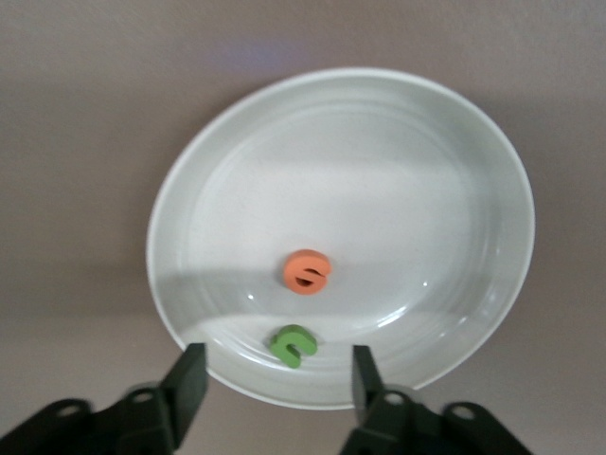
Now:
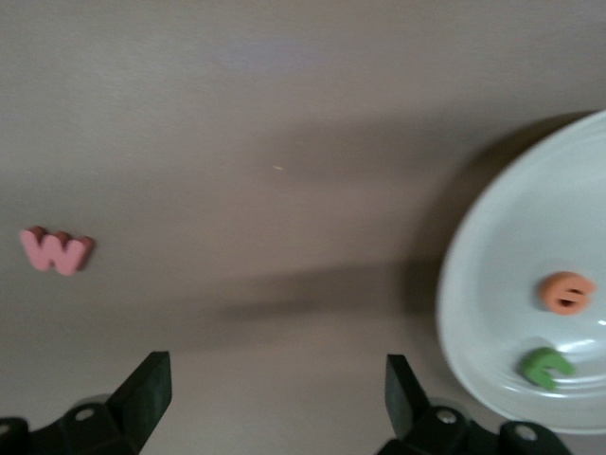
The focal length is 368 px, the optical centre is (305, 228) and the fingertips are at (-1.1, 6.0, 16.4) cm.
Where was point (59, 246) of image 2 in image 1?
out of view
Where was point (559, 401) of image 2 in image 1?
[301, 378]
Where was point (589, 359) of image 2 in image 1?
[333, 339]
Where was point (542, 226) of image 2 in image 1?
[279, 198]
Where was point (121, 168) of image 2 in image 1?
out of view
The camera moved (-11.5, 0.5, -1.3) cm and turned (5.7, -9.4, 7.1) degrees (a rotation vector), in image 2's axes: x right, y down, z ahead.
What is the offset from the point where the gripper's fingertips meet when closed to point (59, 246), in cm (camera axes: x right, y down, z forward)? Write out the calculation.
Same point in image 1: out of view, so can't triangulate
Estimated depth ≈ 20.9 cm
Right of the camera ≈ -14.2 cm
Down from the camera ≈ 1.0 cm
Offset = (right, down, depth) - fingertips = (-14.2, 1.0, 20.9) - (-1.1, 6.0, 16.4) = (-13.1, -5.0, 4.5) cm
Between the fingers? no
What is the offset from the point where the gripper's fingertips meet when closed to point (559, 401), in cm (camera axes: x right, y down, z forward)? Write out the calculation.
Same point in image 1: (301, 378)
Lens distortion: small
Corrected for the turn = (301, 378) rotated by (-5.7, 9.4, -7.1) degrees = (385, 421)
Disparity in x = 385 - 559 = -174 px
Pixels from centre = 385 - 305 = 80 px
Depth = (focal length × move right - pixels from centre × move ahead) / disparity = (368 × (-11.5) - 80 × (-1.3)) / (-174) = (-4232 - (-104)) / (-174) = -4128 / (-174) = 23.7 cm
Right of the camera ≈ 16.6 cm
Down from the camera ≈ 11.3 cm
Offset = (right, down, depth) - fingertips = (16.6, 11.3, 23.7) - (-1.1, 6.0, 16.4) = (17.7, 5.3, 7.3) cm
Between the fingers? no
